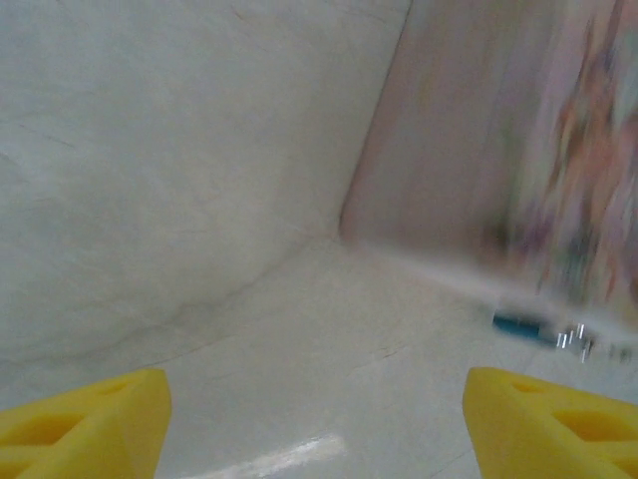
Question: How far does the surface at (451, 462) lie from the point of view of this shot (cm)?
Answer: approx. 22.7 cm

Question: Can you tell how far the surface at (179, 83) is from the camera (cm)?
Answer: approx. 14.6 cm

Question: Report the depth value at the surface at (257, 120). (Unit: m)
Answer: approx. 0.161 m

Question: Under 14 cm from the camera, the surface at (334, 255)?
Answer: no

